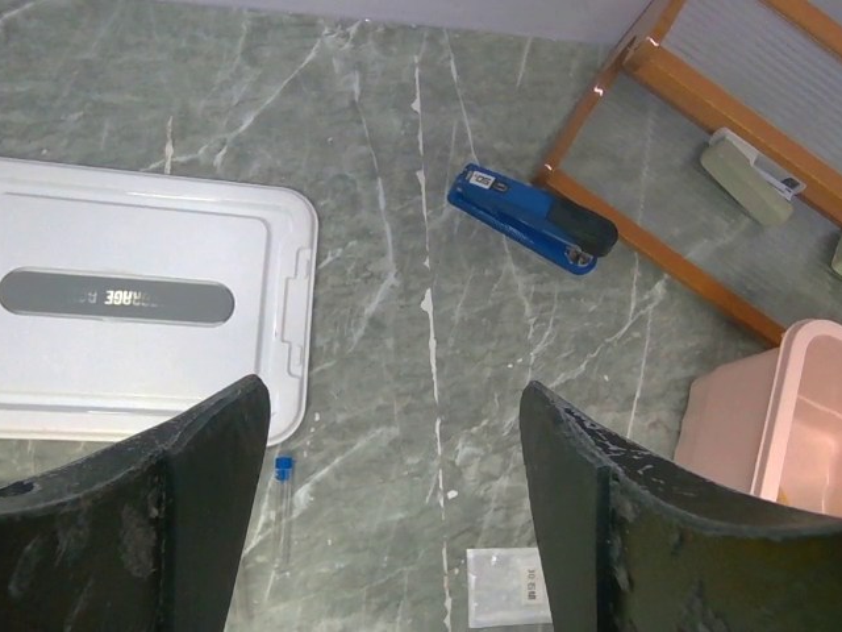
Prompt: Which object is farther from the gripper's fingertips in 3D space, the small blue cap seen at x=284, y=461 or the white packet?
Response: white packet

Prompt: Is the white lid on the right-hand or left-hand side of the small blue cap seen at x=284, y=461 in this picture?
Response: left

Prompt: To reach the white lid, which vertical direction in the picture must the small blue cap seen at x=284, y=461 travel?
Response: up

Prompt: Would moving the gripper ahead by 100 mm carry its fingertips past the white lid? (yes/no)
Response: no

